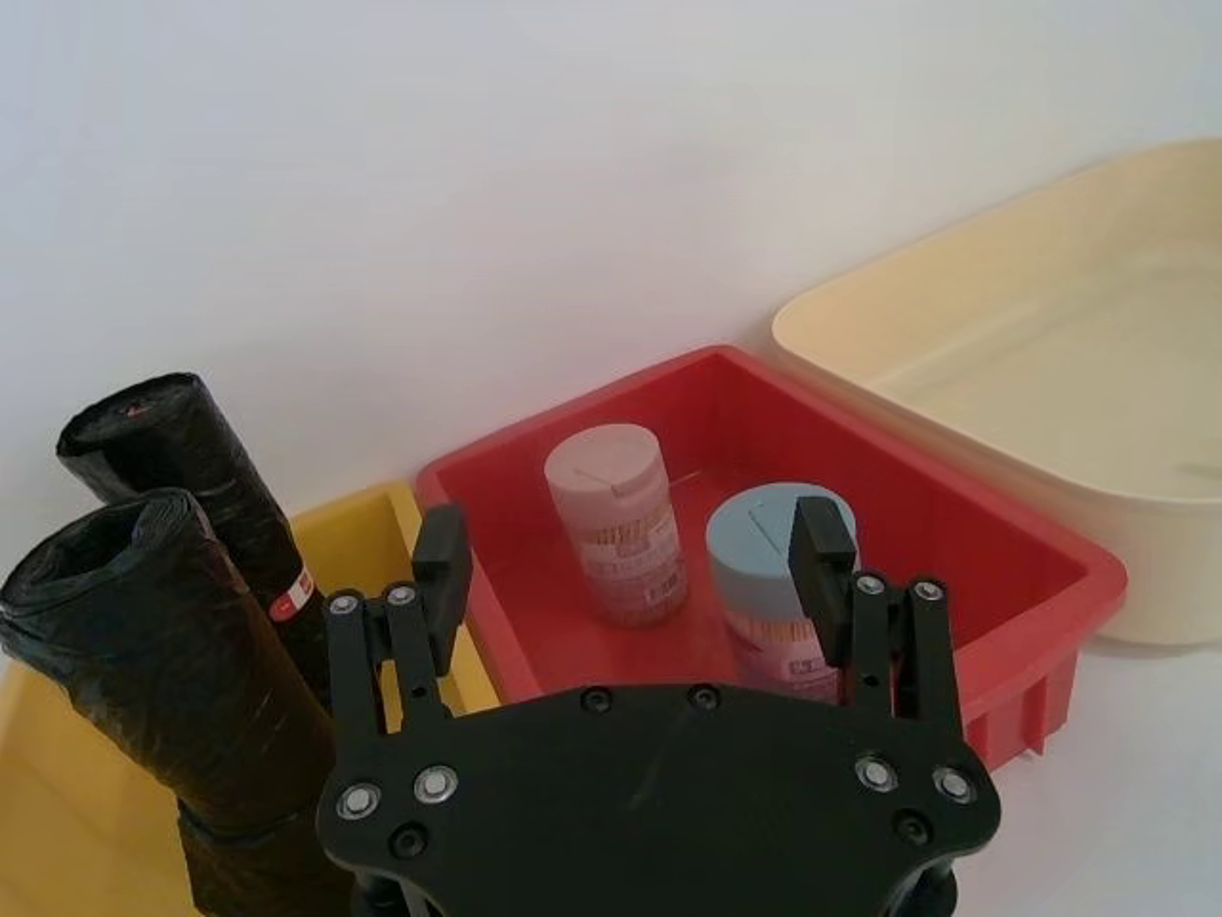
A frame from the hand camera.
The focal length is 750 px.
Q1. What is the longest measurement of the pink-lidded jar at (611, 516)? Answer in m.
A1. 0.091 meters

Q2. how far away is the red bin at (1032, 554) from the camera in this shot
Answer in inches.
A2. 10.0 inches

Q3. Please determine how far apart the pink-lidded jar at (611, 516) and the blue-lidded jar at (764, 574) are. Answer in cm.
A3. 8.7 centimeters

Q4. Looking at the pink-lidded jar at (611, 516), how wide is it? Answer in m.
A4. 0.047 meters

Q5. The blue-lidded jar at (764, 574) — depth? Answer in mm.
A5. 239 millimeters

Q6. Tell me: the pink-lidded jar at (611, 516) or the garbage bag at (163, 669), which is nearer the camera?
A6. The garbage bag

